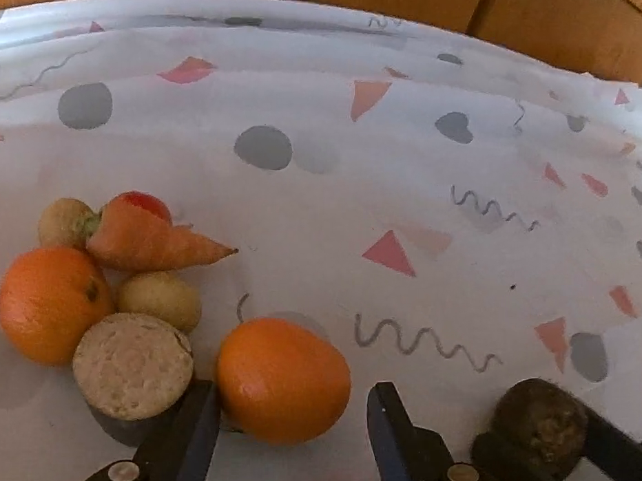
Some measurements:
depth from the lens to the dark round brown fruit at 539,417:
0.129 meters
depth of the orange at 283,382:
0.107 meters
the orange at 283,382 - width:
0.038 meters
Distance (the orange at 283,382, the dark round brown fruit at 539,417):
0.097 meters
